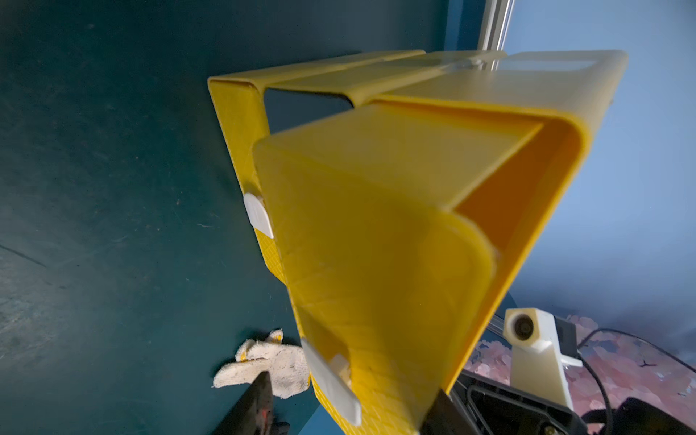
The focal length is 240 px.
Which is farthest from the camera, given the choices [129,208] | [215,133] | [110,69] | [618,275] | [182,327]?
[618,275]

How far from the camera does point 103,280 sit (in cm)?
18.4

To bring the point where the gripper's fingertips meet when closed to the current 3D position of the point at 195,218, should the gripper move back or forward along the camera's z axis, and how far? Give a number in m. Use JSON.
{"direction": "forward", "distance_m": 0.121}

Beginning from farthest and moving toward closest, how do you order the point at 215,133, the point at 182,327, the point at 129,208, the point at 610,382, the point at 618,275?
the point at 618,275
the point at 610,382
the point at 182,327
the point at 215,133
the point at 129,208

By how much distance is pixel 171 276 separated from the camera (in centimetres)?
22.1

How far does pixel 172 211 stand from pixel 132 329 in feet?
0.349

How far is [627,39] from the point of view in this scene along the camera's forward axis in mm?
292

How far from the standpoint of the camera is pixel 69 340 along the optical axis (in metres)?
0.183

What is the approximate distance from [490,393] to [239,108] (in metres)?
0.252

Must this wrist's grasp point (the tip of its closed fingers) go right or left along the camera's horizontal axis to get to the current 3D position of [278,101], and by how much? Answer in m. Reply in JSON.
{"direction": "left", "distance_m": 0.036}

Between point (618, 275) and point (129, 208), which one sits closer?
point (129, 208)

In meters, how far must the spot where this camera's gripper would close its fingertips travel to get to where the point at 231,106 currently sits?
0.174

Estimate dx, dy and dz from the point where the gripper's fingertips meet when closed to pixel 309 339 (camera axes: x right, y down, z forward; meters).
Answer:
(-0.016, -0.006, 0.011)

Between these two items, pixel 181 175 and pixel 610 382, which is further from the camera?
pixel 610 382

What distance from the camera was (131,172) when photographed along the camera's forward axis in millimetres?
172

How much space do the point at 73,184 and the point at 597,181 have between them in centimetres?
62.5

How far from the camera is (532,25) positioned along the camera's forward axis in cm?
33.3

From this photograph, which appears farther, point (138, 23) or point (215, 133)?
point (215, 133)

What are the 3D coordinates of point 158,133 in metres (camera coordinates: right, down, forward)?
(-0.133, -0.066, 0.174)

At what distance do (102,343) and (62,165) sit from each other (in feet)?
0.453

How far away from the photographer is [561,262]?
50.1cm

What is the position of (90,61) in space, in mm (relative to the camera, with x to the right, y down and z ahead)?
(-145, -92, 139)

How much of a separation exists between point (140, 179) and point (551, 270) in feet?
2.292

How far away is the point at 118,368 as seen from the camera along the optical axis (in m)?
0.217

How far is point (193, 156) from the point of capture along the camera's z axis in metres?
0.196

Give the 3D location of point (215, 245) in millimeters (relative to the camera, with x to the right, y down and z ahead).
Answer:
(-128, 13, 241)

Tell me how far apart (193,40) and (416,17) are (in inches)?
11.58
